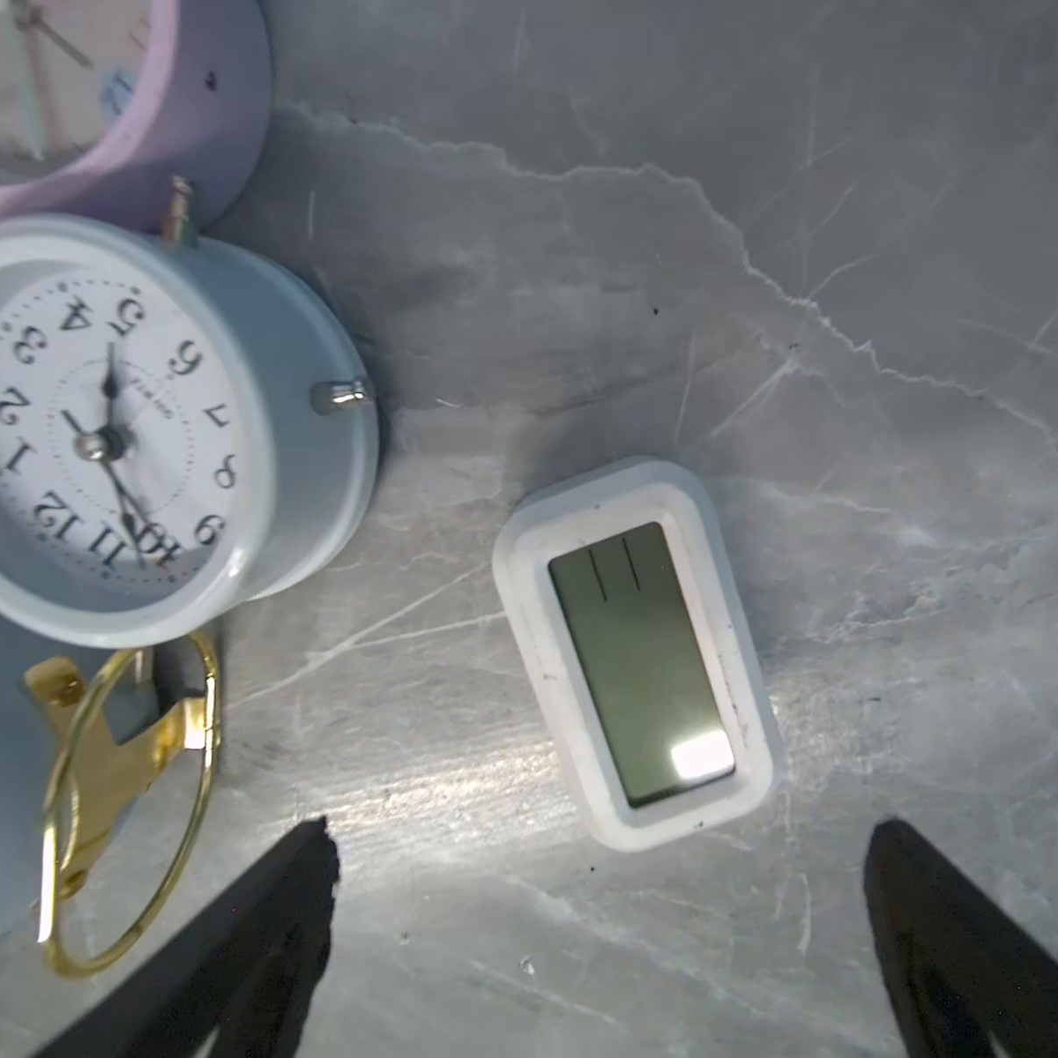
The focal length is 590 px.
**Question:** What is the longest measurement of the small white digital clock at (637,655) (cm)? Round it. Write numbers in words.
**Answer:** Nine centimetres

**Question:** How wide is the small white digital clock at (637,655) from the gripper's point of view (cm)? Round it. Write numbers in words.
**Answer:** Five centimetres

**Question:** how far the pale blue round clock at (130,430) from the grey table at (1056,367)
I need it in cm. Round it. Write numbers in words.
**Answer:** Twenty-three centimetres

